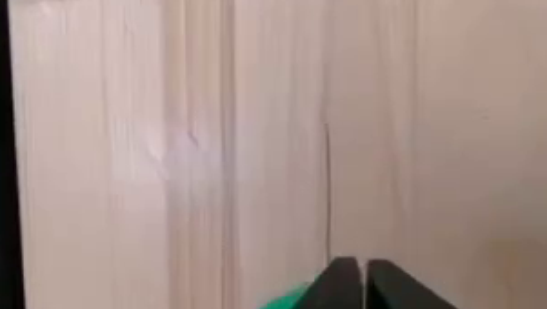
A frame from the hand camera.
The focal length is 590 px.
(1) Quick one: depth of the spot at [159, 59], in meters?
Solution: 0.163
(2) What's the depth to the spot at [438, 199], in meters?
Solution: 0.122
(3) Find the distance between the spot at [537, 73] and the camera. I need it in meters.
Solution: 0.110
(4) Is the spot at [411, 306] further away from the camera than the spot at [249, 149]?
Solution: Nope
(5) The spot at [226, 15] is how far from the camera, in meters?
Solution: 0.150
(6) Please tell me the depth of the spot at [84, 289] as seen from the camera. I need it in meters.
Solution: 0.186
